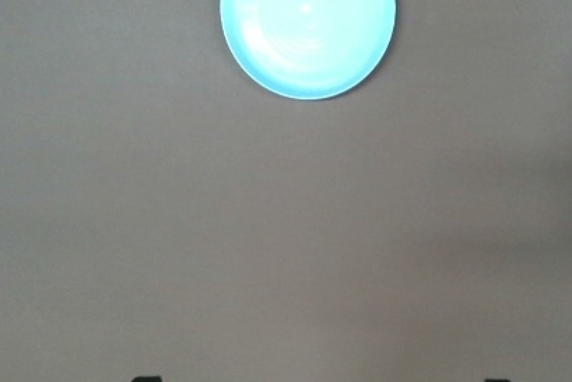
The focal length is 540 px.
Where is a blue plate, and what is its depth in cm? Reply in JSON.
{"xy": [306, 9], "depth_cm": 58.1}
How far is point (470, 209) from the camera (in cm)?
62.3
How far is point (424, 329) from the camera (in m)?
0.66
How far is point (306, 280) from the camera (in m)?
0.65
